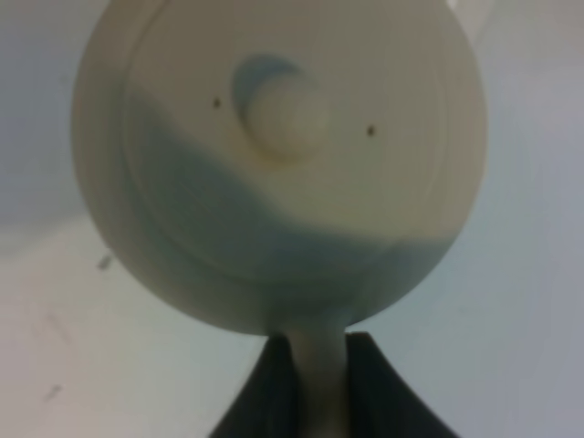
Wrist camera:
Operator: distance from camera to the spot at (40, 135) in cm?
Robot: 16.3 centimetres
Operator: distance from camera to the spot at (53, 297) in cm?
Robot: 20.6 centimetres
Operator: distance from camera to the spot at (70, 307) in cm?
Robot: 21.5 centimetres
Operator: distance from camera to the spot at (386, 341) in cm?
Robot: 32.6 centimetres
